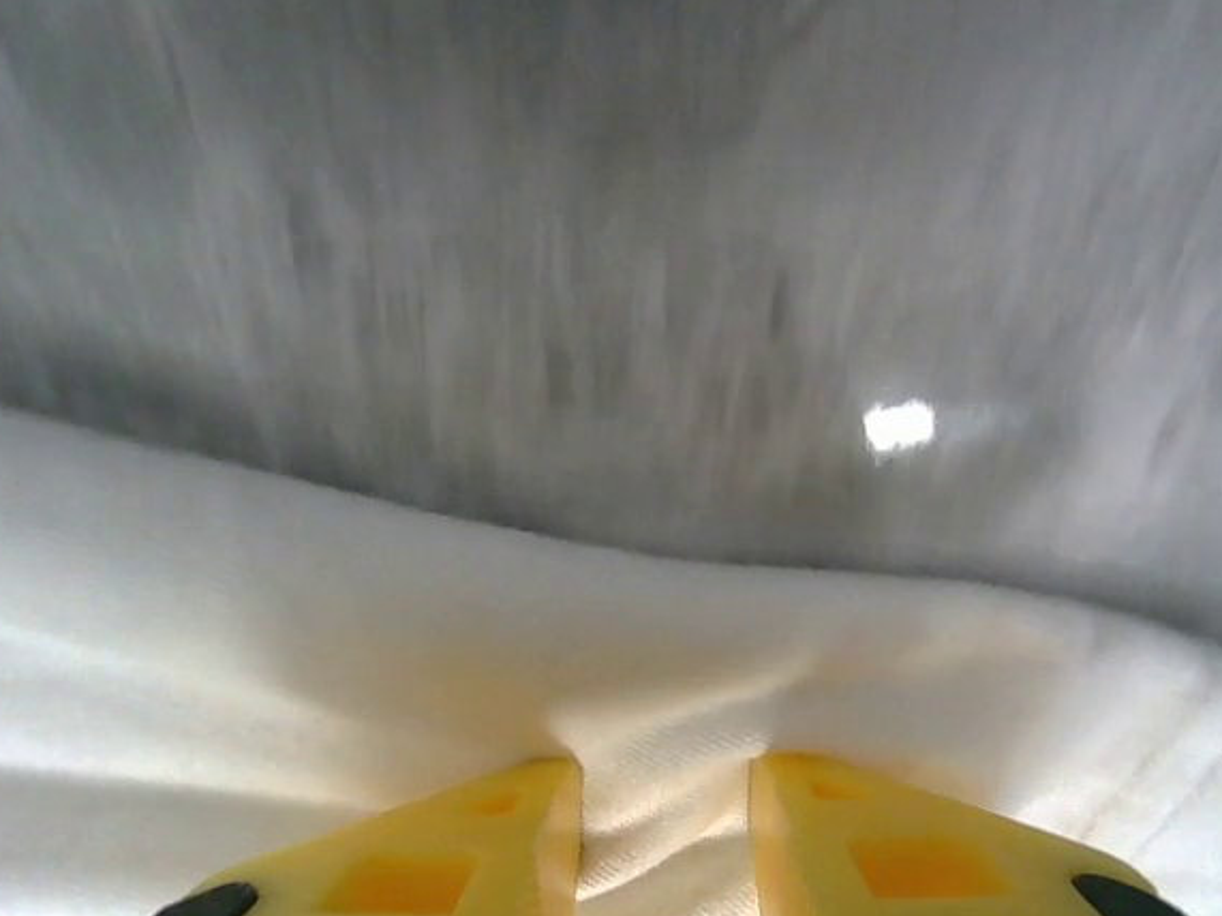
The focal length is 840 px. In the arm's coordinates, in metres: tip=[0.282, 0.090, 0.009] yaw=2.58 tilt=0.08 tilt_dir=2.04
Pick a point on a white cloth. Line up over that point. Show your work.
White cloth: pixel (227, 662)
Where the gripper would land: (665, 792)
Error right in the image ≈ -0.039 m
Error up in the image ≈ 0.026 m
Image right, in the arm's axes = (cos(yaw), sin(yaw)) = (cos(2.58), sin(2.58)) = (-0.846, 0.533)
Image up, in the arm's axes = (-sin(yaw), cos(yaw)) = (-0.533, -0.846)
Move = error right × image right + error up × image up = -0.039 × (-0.846, 0.533) + 0.026 × (-0.533, -0.846) = (0.019, -0.043) m
New position = tip + move = (0.282, 0.090) + (0.019, -0.043) = (0.301, 0.047) m
Length of the move = √(0.019² + (-0.043)²) = 0.047 m
Lined up before moving (within 0.02 m)? 0.047 ≥ 0.02, so no
